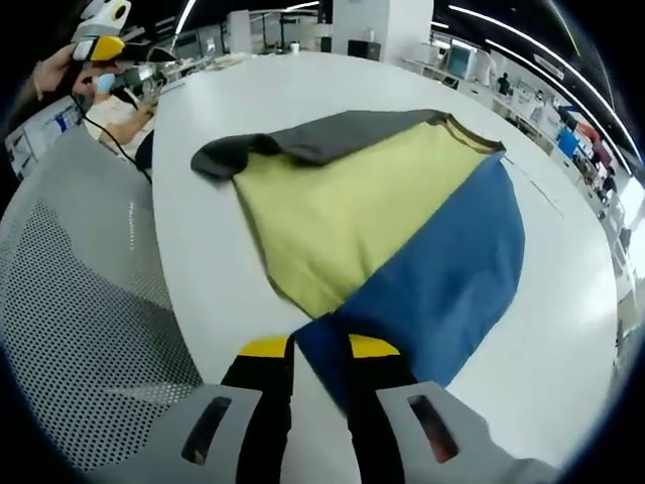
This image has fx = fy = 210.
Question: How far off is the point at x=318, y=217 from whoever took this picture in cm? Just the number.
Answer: 15.5

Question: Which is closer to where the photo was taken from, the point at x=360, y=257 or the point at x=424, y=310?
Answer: point at x=424, y=310

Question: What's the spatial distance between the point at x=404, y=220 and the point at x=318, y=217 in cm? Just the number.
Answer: 6.8

